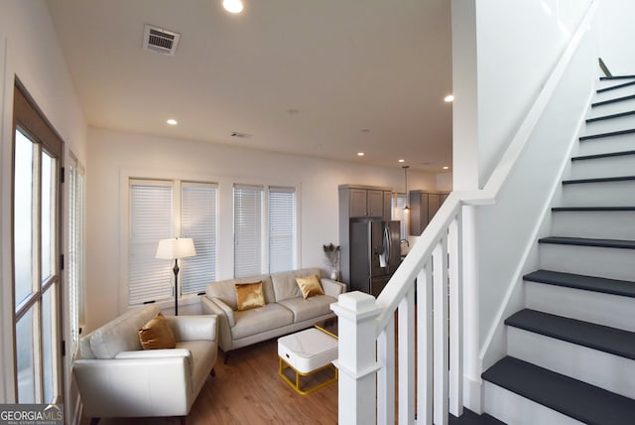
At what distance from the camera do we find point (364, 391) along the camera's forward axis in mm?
846

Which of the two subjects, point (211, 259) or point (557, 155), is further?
point (211, 259)

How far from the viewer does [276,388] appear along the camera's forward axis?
2.76 metres

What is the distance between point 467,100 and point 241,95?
6.35ft

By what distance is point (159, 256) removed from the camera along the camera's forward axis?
11.0 feet

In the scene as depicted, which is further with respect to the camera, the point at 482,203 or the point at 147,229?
the point at 147,229

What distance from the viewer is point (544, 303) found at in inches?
54.7

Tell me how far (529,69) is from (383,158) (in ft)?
12.1

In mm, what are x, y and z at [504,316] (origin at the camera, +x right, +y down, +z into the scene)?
(909, 504, 1323)

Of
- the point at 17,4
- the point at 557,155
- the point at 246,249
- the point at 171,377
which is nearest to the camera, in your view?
the point at 17,4

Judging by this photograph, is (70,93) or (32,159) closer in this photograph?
(32,159)

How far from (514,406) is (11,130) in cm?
224

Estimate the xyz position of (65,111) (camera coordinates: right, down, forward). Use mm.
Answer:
(-1861, -745, 2014)

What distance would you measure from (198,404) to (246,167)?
3172 mm

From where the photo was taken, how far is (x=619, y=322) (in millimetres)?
1179

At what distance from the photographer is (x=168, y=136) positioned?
12.4 ft

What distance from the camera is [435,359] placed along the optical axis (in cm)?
111

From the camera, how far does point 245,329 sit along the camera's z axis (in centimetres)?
339

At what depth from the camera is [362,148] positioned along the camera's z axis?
14.9ft

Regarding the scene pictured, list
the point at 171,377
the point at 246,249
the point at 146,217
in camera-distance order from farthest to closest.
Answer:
the point at 246,249 > the point at 146,217 > the point at 171,377

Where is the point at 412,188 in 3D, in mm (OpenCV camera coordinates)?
(2346, -602, 6738)

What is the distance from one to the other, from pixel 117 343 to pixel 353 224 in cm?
395

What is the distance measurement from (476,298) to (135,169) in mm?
4029
